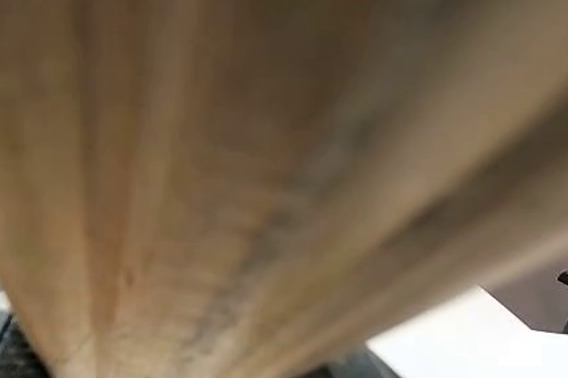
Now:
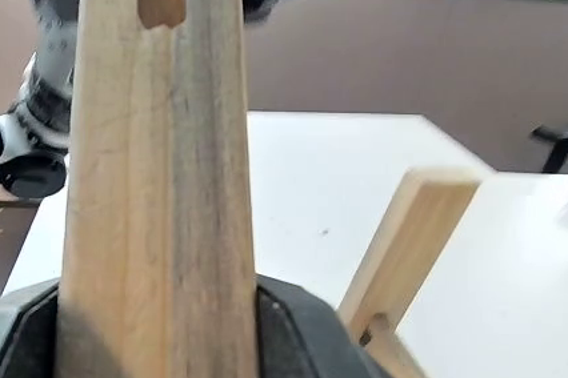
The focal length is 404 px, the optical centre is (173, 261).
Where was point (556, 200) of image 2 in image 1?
out of view
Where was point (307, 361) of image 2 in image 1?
on the gripper
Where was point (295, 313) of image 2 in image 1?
on the gripper
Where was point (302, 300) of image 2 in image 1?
on the gripper
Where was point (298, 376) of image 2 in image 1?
on the gripper
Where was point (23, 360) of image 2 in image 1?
on the gripper
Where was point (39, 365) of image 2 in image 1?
on the gripper
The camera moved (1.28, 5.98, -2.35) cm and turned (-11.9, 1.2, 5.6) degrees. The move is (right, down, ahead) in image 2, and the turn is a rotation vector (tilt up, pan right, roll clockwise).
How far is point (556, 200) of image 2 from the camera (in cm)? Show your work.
Same point in image 1: out of view, so can't triangulate
Depth by eye: about 63.3 cm
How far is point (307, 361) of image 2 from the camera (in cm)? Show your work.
Same point in image 1: it moves with the camera, so can't triangulate
Depth by eye: about 6.2 cm
